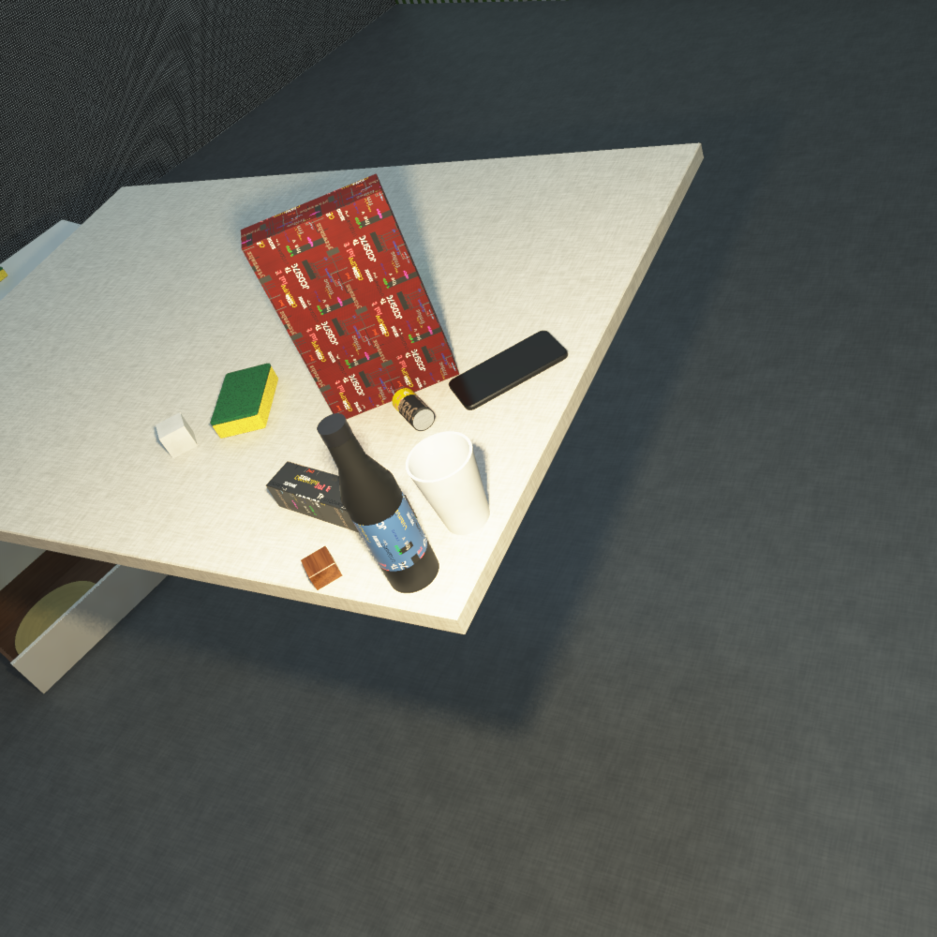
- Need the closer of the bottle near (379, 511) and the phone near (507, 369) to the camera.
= bottle
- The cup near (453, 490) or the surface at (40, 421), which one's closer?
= cup near (453, 490)
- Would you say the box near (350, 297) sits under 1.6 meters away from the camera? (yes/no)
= Yes
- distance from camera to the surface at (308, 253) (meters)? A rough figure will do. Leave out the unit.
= 1.2
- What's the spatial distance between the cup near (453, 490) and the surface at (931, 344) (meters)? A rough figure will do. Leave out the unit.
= 1.7
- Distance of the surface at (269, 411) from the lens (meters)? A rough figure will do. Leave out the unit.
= 1.4
